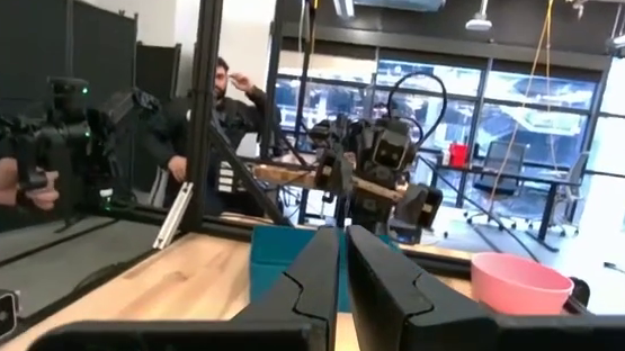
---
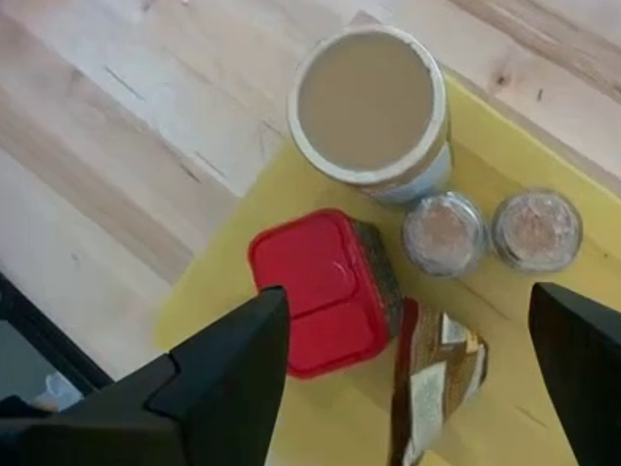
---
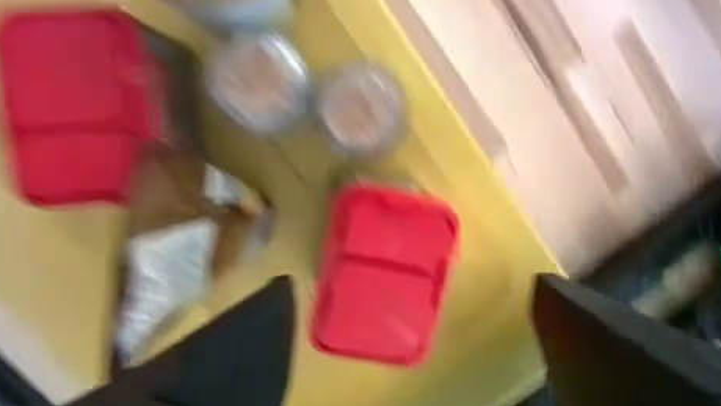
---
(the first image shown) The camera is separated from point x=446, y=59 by 4.33 m.
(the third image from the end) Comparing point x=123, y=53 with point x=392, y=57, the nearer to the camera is point x=123, y=53.
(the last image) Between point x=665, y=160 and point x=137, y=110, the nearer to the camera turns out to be point x=137, y=110.
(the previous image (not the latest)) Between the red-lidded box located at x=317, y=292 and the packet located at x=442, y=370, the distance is 0.07 m.
